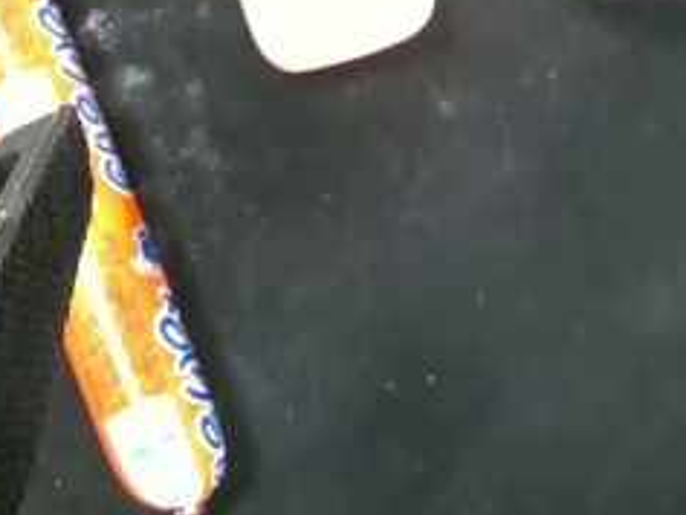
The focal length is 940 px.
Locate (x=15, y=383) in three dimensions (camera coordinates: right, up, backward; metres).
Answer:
(-0.031, -0.012, -0.092)

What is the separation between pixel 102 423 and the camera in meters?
0.234

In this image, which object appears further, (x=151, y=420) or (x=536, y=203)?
(x=536, y=203)

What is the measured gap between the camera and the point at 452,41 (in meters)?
0.287

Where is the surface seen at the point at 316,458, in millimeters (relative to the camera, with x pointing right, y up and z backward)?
(-7, -53, -258)

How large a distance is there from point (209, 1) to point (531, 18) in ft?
0.335

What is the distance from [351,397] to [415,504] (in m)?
0.033

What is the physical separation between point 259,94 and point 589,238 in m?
0.108

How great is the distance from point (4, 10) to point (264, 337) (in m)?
0.112

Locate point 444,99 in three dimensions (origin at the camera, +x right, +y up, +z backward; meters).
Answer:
(0.031, 0.049, -0.283)

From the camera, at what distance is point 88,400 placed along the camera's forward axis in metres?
0.237

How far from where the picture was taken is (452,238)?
0.275 m

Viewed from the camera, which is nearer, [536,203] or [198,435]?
[198,435]

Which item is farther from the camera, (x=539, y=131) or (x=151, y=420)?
(x=539, y=131)

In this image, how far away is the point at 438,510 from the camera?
261 mm

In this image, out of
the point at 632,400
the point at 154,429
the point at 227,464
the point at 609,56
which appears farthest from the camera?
the point at 609,56

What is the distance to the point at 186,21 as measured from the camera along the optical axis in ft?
0.902

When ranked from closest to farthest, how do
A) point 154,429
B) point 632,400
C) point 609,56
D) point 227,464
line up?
point 154,429 → point 227,464 → point 632,400 → point 609,56

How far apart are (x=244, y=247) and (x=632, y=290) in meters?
0.116

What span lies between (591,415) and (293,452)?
0.086m

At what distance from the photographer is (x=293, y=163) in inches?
10.72

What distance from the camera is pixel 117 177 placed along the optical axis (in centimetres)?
24.4

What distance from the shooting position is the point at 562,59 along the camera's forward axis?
0.292m
